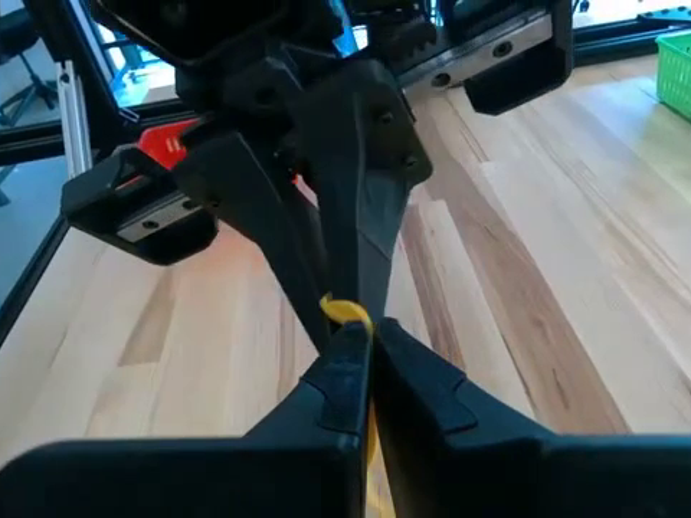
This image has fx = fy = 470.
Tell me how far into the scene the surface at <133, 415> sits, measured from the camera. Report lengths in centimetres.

~28.5 cm

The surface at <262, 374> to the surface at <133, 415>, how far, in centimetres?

~8.4 cm

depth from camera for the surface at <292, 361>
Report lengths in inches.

~11.8 in

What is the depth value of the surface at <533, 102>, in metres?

~0.518 m

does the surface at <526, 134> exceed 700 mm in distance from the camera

no

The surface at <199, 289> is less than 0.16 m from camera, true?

no

